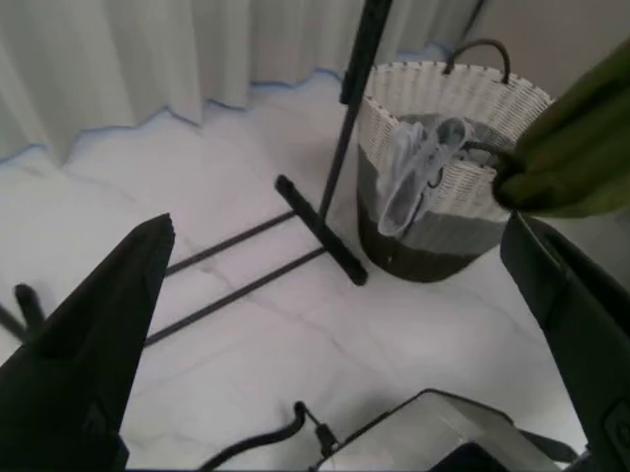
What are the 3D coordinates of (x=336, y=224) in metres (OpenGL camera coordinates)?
(0.064, 0.033, -1.256)

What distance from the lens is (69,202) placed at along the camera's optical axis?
1.15 metres

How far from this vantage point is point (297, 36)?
141.3cm

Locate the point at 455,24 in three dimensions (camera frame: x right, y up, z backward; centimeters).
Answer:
(59.4, 89.2, -181.4)

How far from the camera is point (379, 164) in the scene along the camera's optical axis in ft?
3.07

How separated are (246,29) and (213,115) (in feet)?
1.03

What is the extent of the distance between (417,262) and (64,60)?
1059 mm

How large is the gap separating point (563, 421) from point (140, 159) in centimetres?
133.1

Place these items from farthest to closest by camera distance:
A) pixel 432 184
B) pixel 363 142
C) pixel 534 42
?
pixel 534 42 → pixel 363 142 → pixel 432 184

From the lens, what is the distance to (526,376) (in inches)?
42.28

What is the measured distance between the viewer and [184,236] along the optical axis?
1144 mm

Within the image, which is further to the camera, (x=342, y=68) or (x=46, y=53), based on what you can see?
(x=342, y=68)

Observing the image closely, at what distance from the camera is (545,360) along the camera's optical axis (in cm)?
110.8

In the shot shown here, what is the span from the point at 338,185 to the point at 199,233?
45.1 cm

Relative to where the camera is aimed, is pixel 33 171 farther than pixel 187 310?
Yes

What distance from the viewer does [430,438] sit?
69.6 centimetres

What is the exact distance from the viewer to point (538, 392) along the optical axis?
1.05 m

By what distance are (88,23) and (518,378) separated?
139.5 cm

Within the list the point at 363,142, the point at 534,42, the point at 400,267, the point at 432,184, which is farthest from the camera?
the point at 534,42

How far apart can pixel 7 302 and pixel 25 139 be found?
0.51 metres

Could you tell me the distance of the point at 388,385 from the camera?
100.3 cm

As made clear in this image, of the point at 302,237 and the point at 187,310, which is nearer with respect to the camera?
the point at 187,310

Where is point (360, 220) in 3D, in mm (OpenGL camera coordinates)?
(126, 42, -1184)
